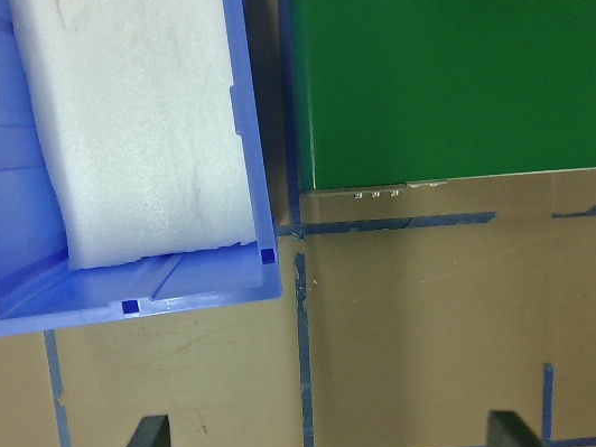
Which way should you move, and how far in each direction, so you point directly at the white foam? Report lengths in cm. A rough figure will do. Left 14 centimetres / up 18 centimetres
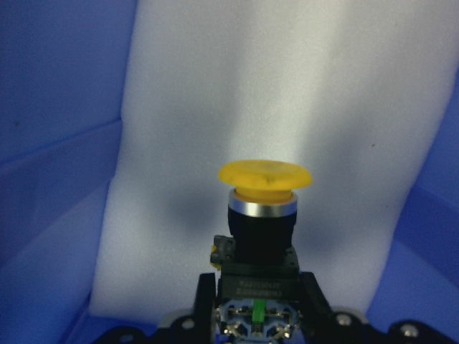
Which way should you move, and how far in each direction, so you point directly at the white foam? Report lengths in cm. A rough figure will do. Right 4 centimetres / up 10 centimetres
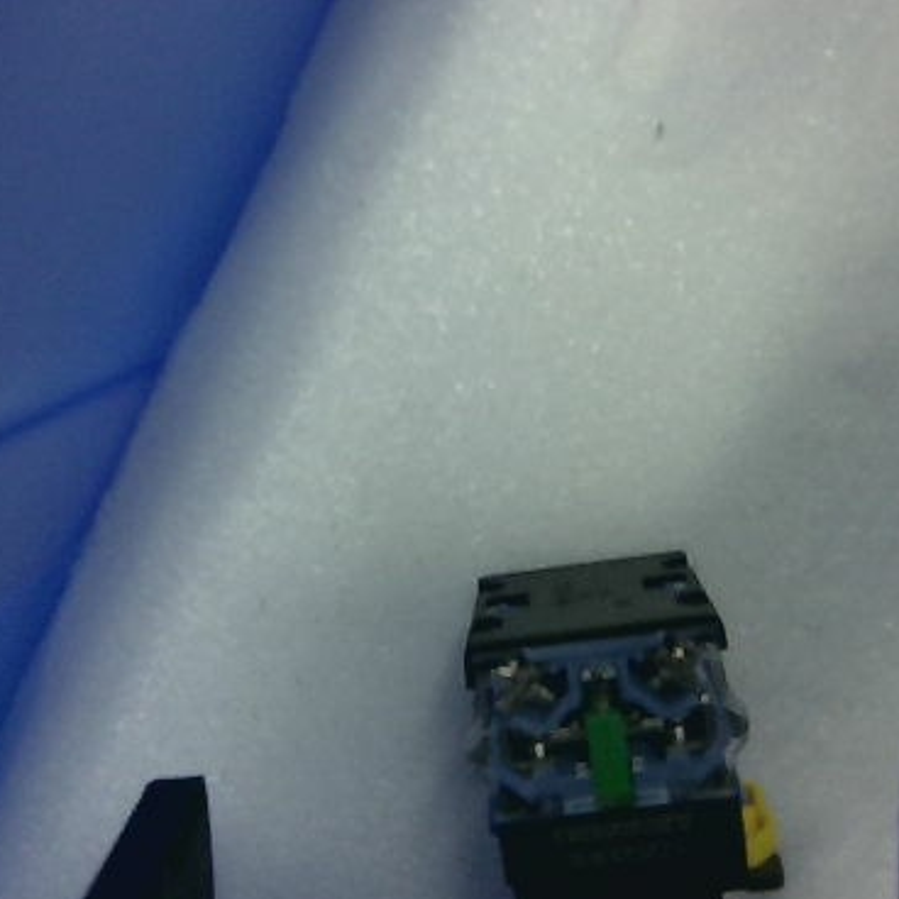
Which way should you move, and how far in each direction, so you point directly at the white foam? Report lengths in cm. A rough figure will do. Right 3 centimetres / up 8 centimetres
